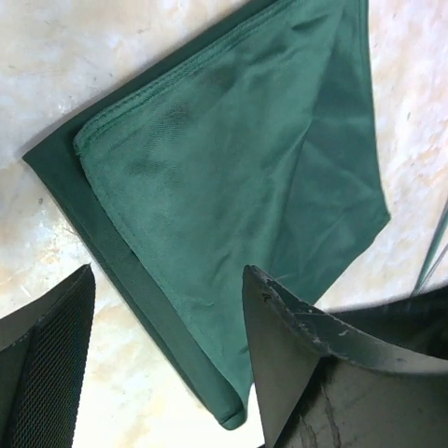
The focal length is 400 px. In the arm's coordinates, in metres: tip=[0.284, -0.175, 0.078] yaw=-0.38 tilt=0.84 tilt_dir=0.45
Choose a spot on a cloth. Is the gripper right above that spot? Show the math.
Cloth: at (210, 173)
Going straight down, the gripper lands at: (95, 235)
Offset right in the image ≈ 0.075 m
Offset up in the image ≈ 0.023 m
Image right, in the arm's axes = (cos(yaw), sin(yaw)) = (cos(-0.38), sin(-0.38)) = (0.929, -0.371)
Image up, in the arm's axes = (-sin(yaw), cos(yaw)) = (0.371, 0.929)
Move = offset right × image right + offset up × image up = 0.075 × (0.929, -0.371) + 0.023 × (0.371, 0.929) = (0.078, -0.006) m
New position = tip + move = (0.284, -0.175) + (0.078, -0.006) = (0.362, -0.181) m
Distance to move = √(0.078² + (-0.006)²) = 0.078 m
Lined up (within 0.02 m)? 0.078 ≥ 0.02, so no
